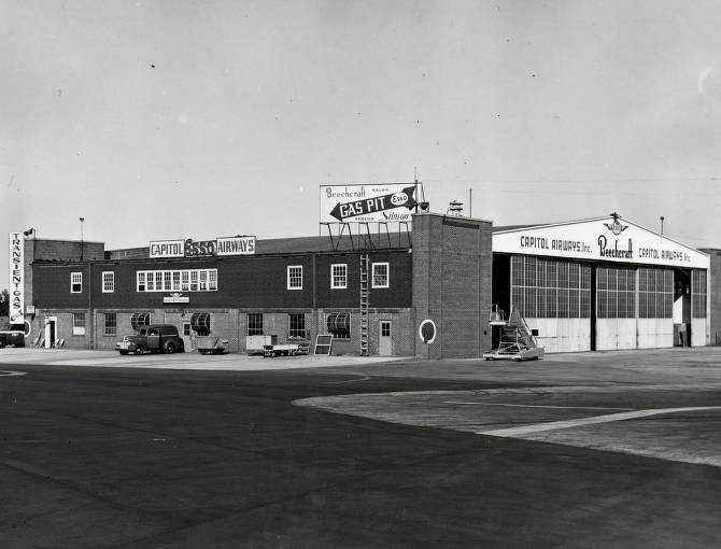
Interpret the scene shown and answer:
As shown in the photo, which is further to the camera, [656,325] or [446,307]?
[656,325]

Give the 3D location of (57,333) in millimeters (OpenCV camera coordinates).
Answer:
(-27004, 5228, 73938)

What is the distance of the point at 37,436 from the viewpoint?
17094 mm

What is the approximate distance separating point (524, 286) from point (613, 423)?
41393mm

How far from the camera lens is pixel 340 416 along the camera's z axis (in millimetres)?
21047

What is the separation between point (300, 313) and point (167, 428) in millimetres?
41301

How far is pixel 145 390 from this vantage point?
29.1 metres

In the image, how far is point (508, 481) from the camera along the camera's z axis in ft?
40.4

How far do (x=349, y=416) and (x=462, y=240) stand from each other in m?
36.0

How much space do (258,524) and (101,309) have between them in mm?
64960

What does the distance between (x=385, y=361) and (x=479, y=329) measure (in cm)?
896

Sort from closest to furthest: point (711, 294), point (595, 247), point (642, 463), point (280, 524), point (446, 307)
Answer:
point (280, 524) < point (642, 463) < point (446, 307) < point (595, 247) < point (711, 294)

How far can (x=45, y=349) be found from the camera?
234ft

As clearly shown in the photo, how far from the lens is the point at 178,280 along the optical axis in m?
67.3

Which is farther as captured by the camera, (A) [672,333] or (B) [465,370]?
(A) [672,333]

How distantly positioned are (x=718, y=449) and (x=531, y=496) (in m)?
6.10

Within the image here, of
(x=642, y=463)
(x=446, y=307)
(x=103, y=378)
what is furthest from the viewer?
(x=446, y=307)

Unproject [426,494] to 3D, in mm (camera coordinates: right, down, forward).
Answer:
(911, 3031, 11422)

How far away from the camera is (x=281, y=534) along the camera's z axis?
935cm

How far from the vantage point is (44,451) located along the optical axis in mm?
15148

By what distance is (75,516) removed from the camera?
1027cm

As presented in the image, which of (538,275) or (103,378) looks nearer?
(103,378)

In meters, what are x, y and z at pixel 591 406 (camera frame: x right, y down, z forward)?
(6.57, 3.75, 23.61)
